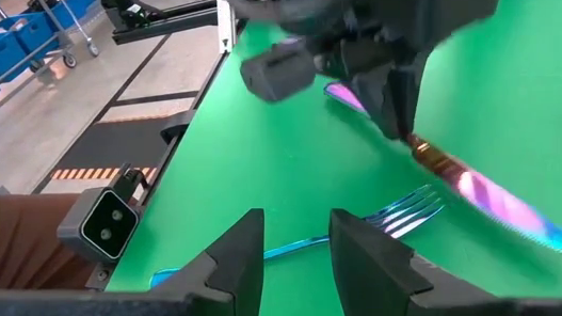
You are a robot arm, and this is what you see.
[INFO] nearer to lens (point (403,93) / point (155,119)): Point (403,93)
[INFO] point (372,37) camera distance: 21.7 centimetres
[INFO] closer to viewer point (351,156) vs point (158,54): Point (351,156)
[INFO] distance from camera to point (540,120): 26.3 centimetres
[INFO] estimated depth of point (6,94): 296.3 centimetres
[INFO] 3D dist point (540,120) to point (155,119): 209.9 centimetres
